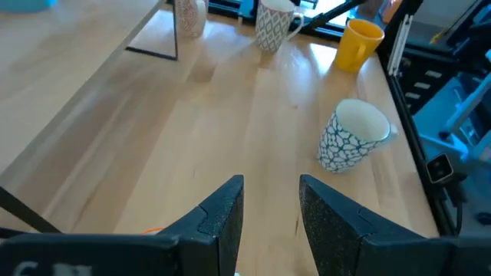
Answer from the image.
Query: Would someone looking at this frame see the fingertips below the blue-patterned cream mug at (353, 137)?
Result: yes
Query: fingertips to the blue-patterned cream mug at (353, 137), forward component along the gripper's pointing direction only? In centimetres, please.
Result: 23.0
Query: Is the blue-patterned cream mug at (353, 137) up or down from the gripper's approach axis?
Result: down
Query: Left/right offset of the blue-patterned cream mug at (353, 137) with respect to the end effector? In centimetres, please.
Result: 13.6 right
